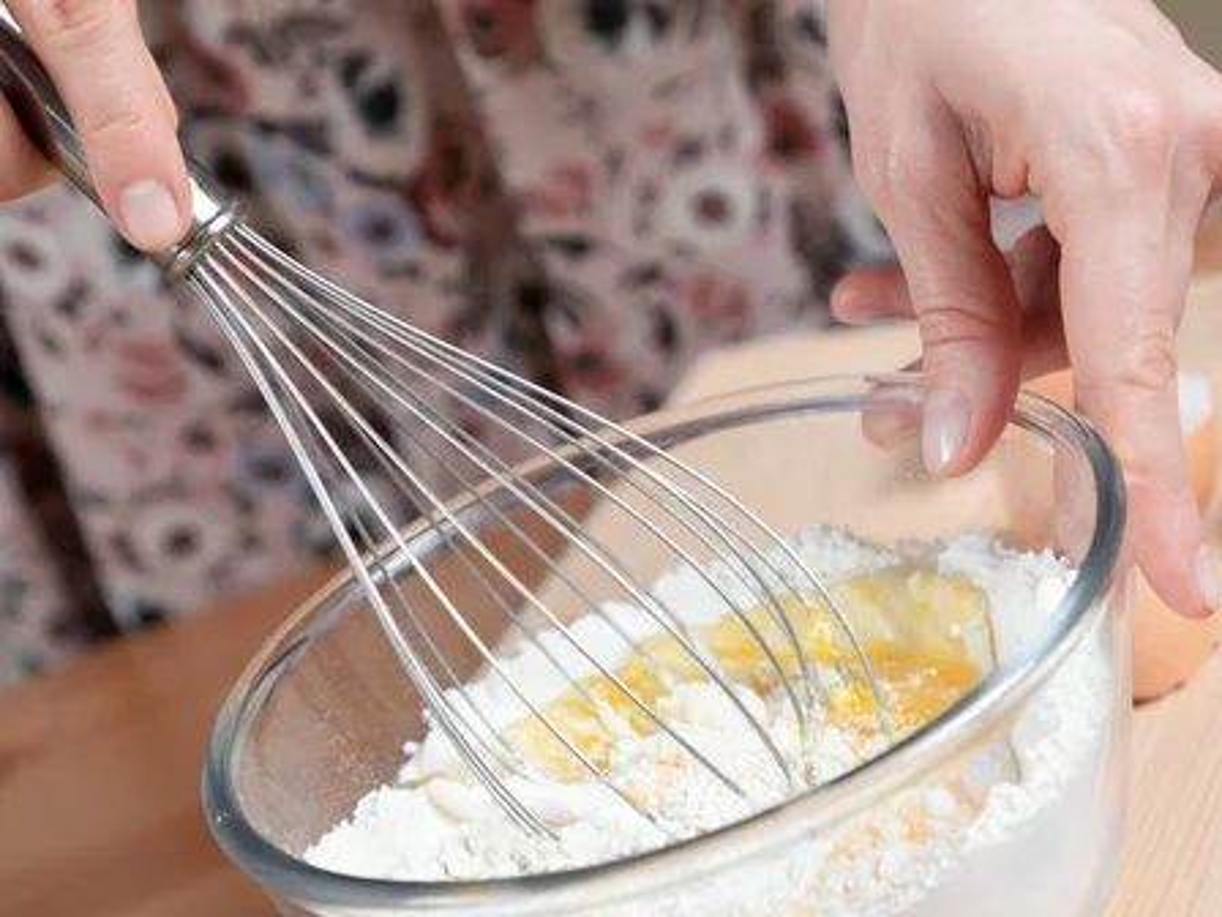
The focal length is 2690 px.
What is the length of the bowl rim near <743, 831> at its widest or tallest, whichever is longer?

16.6 cm

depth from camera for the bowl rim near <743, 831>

46.1 cm

